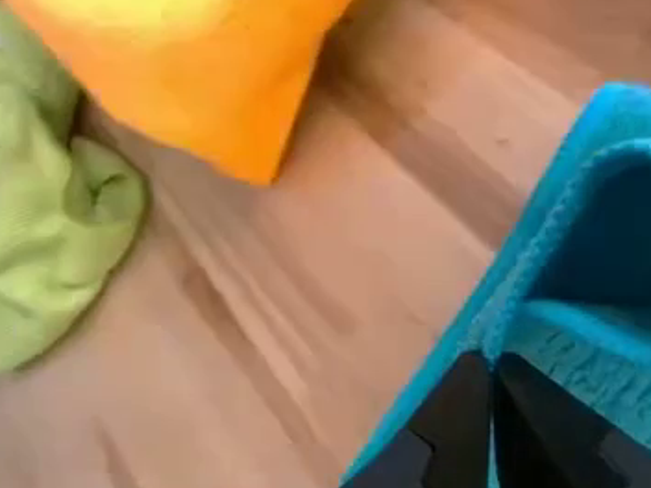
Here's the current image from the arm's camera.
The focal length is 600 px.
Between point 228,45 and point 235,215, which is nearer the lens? point 228,45
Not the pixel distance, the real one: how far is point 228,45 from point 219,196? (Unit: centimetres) 8.0
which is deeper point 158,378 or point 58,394 point 58,394
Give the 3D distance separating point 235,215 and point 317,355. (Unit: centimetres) 7.0
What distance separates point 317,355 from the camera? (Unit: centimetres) 20.5
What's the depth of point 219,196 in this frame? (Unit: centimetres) 25.4
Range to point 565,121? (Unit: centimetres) 15.0
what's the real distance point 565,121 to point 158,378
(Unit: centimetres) 20.1
